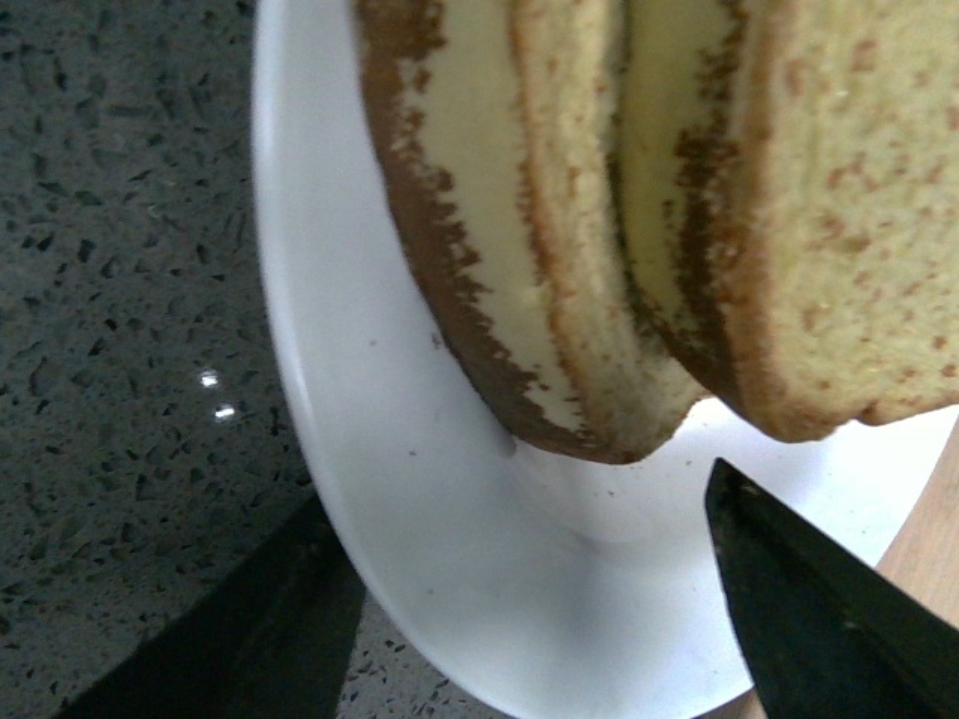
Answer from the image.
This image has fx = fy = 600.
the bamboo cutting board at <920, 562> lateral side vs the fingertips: right
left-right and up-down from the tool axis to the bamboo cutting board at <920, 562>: right by 162 millimeters, then down by 110 millimeters
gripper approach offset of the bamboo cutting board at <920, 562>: 83 millimeters
